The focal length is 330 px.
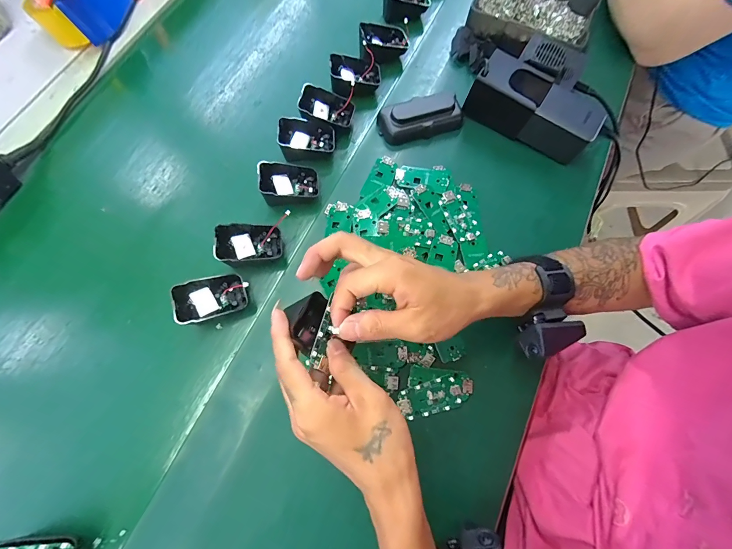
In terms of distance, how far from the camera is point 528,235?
402 mm

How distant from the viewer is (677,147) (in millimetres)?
608

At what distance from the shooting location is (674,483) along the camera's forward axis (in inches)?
11.04

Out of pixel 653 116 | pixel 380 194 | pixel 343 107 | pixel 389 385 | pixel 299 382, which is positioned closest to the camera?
pixel 299 382

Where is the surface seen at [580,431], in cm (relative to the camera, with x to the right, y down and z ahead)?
(23.4, 17.1, 36.0)

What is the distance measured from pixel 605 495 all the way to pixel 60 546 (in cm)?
50.8

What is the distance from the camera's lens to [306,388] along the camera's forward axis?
225mm

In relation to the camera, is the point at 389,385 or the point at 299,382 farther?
the point at 389,385

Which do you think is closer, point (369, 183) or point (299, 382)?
point (299, 382)

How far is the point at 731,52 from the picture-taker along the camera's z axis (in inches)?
18.13

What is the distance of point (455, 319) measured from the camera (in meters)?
0.259

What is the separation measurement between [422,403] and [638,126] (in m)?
0.636

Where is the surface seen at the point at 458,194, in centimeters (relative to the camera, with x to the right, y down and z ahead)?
(11.2, -9.7, 40.1)

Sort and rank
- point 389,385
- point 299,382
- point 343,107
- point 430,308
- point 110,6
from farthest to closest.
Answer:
point 110,6 > point 343,107 > point 389,385 > point 430,308 > point 299,382

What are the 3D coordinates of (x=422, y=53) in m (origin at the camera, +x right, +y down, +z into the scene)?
(0.081, -0.317, 0.474)

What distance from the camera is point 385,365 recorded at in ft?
1.104

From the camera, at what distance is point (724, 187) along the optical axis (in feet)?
2.346

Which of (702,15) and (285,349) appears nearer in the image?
(285,349)

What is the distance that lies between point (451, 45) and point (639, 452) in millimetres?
554

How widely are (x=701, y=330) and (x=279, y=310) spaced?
13.93 inches

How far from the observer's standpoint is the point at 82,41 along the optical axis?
19.19 inches

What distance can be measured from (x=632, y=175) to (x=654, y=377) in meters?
0.548

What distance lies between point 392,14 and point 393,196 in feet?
1.071
